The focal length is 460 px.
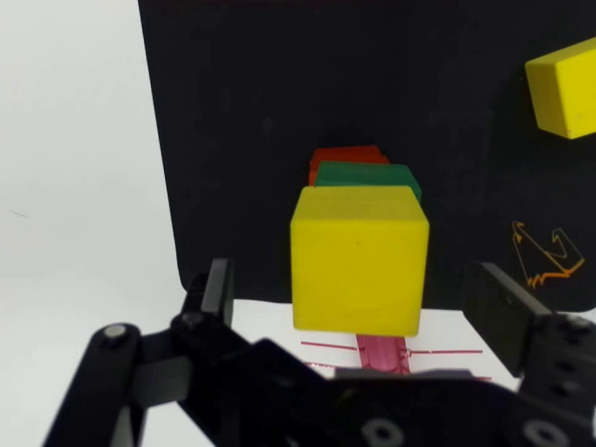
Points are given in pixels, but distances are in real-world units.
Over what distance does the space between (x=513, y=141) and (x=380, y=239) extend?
0.241 m

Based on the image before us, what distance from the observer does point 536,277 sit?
0.397m

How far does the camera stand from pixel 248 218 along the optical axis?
0.406 metres

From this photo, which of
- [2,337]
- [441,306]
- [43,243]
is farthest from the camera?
[2,337]

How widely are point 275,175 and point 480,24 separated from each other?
0.612 ft

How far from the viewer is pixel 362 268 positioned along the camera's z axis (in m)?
0.172

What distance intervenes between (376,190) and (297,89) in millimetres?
184

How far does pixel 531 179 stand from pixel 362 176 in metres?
0.193

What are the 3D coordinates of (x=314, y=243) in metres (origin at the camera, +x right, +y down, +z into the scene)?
(0.006, 0.008, 0.173)

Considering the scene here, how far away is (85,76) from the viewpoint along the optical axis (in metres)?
0.377

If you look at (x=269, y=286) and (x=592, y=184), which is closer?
(x=592, y=184)

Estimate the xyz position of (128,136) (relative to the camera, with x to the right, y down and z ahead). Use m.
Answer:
(-0.150, -0.077, 0.394)

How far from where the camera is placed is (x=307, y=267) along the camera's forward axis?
0.582 ft

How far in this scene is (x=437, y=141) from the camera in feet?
1.186

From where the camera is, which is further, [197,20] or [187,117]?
[187,117]

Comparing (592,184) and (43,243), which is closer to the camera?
(592,184)

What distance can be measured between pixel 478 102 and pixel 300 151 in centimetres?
13.9

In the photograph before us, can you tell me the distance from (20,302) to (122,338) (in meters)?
0.460

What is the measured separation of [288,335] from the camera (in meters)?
0.454

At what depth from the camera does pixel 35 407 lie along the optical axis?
540 millimetres

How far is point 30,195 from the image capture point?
428 millimetres

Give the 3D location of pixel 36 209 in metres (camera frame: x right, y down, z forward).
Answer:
(-0.258, -0.014, 0.433)

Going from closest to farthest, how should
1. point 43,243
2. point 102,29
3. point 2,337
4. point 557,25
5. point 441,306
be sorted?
point 557,25
point 102,29
point 441,306
point 43,243
point 2,337
